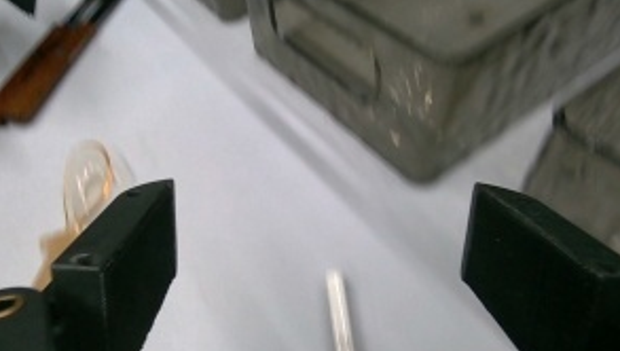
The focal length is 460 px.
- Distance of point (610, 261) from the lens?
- 7.2 centimeters
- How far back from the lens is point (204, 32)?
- 31.7 centimeters
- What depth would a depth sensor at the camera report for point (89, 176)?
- 24.2 centimeters
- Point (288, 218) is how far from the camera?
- 22.0 centimeters
